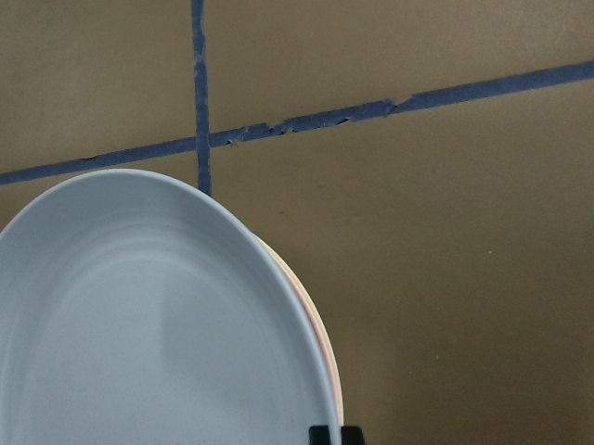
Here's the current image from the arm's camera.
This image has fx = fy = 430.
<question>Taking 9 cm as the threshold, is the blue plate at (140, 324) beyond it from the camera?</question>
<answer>Yes</answer>
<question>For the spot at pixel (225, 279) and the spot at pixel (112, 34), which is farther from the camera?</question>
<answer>The spot at pixel (112, 34)</answer>
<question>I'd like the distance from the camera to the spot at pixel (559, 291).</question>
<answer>21.6 cm</answer>
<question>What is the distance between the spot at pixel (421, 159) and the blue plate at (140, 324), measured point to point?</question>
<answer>17.6 cm</answer>
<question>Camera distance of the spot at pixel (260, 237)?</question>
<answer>26.9 cm</answer>
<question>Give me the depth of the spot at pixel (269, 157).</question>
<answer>27.6 cm</answer>
